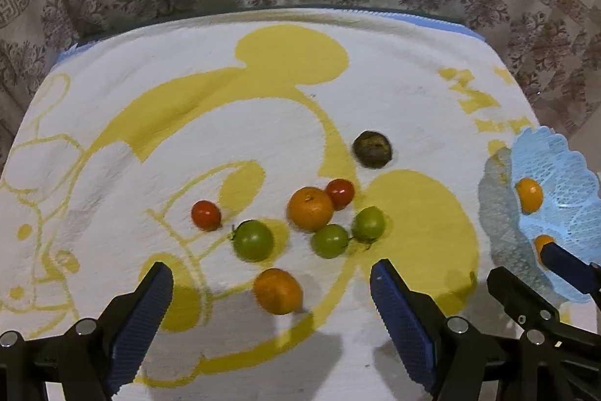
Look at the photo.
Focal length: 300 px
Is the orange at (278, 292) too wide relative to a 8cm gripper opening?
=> No
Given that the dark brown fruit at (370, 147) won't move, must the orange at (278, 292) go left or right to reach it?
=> Right
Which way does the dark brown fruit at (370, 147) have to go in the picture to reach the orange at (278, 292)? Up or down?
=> Down
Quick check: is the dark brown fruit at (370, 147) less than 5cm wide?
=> Yes
